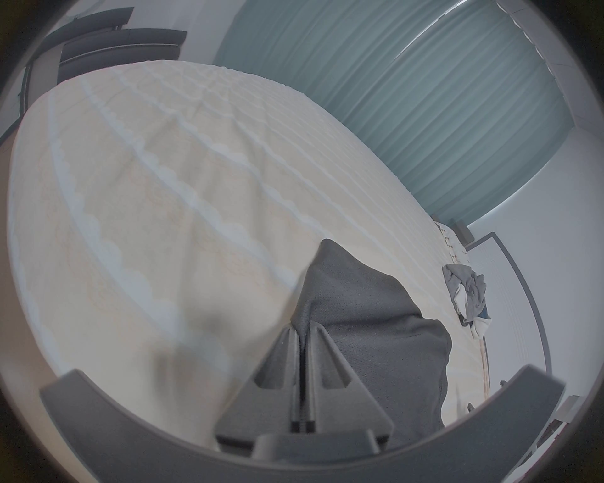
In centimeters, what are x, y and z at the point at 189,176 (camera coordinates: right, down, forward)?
(-10.1, -5.9, 12.6)

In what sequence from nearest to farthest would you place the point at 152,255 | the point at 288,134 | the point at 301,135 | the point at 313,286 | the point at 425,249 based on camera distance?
the point at 152,255 < the point at 313,286 < the point at 288,134 < the point at 301,135 < the point at 425,249

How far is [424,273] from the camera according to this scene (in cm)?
35.0

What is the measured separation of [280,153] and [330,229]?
0.462ft

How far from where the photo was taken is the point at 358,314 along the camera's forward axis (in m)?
0.141

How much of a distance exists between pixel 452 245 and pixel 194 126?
4.881 feet

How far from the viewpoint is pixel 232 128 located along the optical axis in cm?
19.8

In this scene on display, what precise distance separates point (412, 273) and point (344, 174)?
26.0cm

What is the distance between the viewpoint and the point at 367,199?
0.346m

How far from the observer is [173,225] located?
0.327ft

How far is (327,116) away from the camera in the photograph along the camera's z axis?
2.607ft

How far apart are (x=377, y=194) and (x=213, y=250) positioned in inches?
17.29

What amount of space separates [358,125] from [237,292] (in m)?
1.595

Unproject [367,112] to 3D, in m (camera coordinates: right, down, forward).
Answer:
(0.562, -1.084, 1.091)

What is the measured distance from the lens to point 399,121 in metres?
1.042

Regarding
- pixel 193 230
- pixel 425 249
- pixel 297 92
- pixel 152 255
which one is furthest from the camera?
pixel 297 92

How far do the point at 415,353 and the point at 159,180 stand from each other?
0.336 m

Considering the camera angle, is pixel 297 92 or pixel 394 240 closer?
pixel 394 240

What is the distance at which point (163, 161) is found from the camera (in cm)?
11.6

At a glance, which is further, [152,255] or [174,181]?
[174,181]

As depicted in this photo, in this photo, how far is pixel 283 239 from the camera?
15.2 cm

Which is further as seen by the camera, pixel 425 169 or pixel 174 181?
pixel 425 169

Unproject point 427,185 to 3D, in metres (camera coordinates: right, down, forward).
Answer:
(1.193, -0.524, 1.259)
